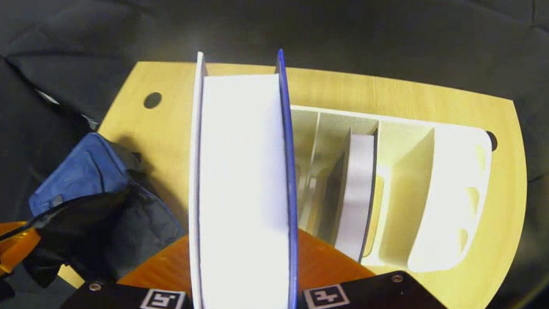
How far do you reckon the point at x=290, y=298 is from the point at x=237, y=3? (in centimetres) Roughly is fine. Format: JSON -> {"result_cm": 41}
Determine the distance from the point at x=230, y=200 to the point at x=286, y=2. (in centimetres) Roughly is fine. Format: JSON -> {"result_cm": 34}
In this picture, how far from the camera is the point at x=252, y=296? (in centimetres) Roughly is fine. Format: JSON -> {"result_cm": 9}
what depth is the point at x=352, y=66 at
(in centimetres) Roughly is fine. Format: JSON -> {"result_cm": 49}
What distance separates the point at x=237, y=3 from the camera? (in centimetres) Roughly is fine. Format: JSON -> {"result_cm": 32}
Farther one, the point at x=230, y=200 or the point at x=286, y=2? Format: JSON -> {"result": "point at x=286, y=2"}
